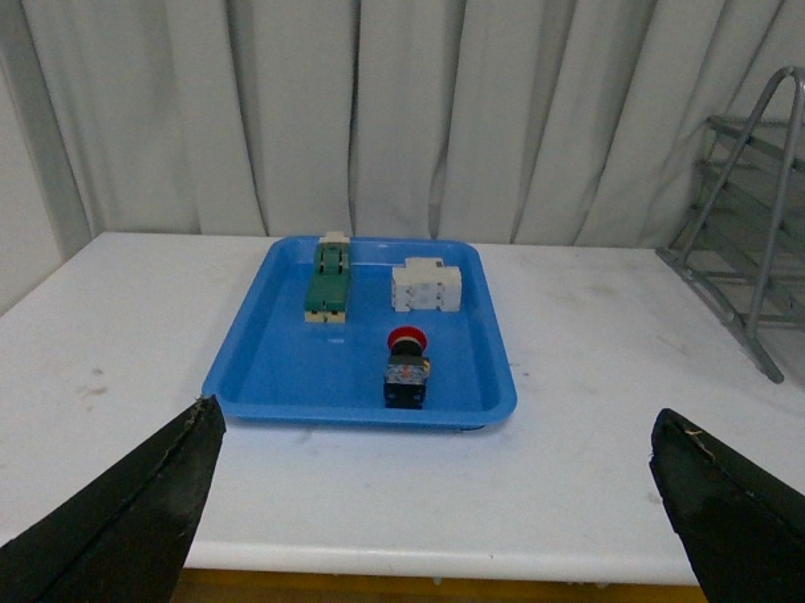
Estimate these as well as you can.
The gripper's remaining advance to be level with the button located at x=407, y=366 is 29.2 centimetres.
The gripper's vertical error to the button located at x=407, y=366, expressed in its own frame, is 21.9 centimetres down.
